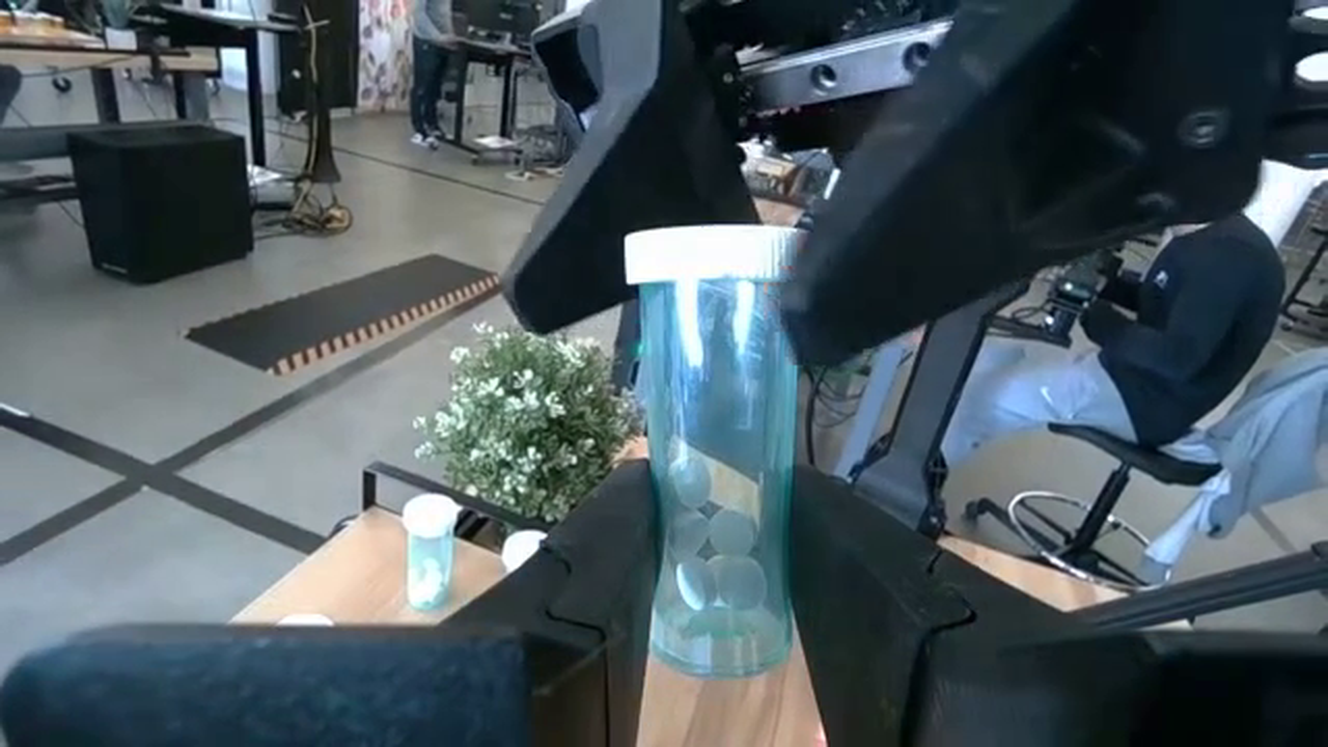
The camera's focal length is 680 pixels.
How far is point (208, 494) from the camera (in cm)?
175.8
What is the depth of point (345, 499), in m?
1.844
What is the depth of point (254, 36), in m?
3.544
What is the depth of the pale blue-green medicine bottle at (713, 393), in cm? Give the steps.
Physical size ~ 6.5 cm
Opposite edges: (713, 227), (713, 677)
Apparent size = 677 - 227 = 450 px
Distance from the camera = focal length * physical size / apparent size = 680 * 6.5 / 450 = 9.8 cm
